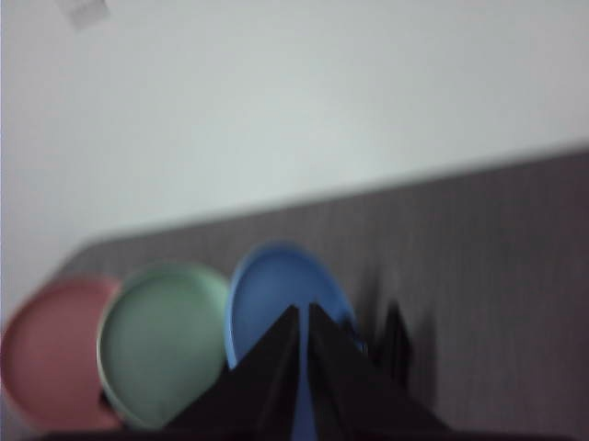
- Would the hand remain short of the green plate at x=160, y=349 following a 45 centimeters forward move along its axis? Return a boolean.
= False
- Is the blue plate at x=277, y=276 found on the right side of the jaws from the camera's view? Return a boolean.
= False
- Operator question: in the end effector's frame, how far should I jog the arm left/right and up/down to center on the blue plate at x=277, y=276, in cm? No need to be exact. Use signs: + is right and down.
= -3, 13
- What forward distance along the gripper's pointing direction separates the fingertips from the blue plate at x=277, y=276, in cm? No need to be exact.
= 27
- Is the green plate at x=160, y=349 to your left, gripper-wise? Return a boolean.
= True
